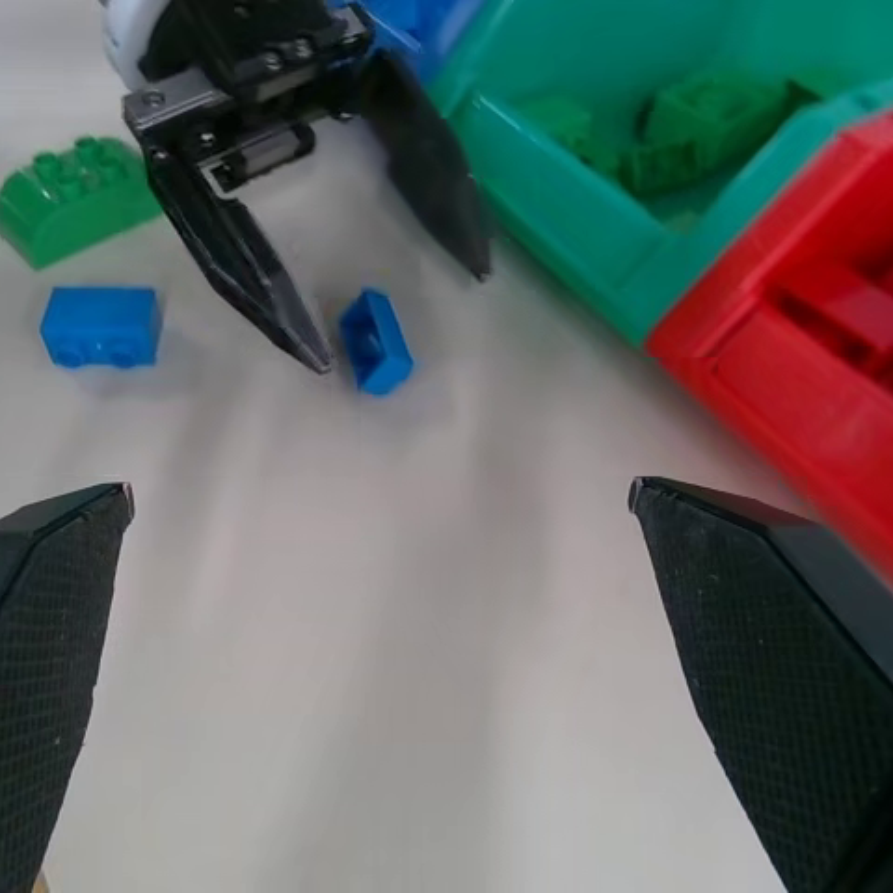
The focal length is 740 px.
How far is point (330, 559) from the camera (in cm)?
18.8
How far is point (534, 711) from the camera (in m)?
0.165
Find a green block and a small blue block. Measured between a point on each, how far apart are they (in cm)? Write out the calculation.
Green block: pixel (77, 196), depth: about 24.6 cm
Small blue block: pixel (93, 326), depth: about 21.4 cm
Difference in the image plane: about 5.2 cm
Depth difference = 24.6 - 21.4 = 3.2 cm
Distance = sqrt(difference in the image plane^2 + depth difference^2) = sqrt(5.2^2 + 3.2^2) = 6.1 cm
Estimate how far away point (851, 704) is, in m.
0.061
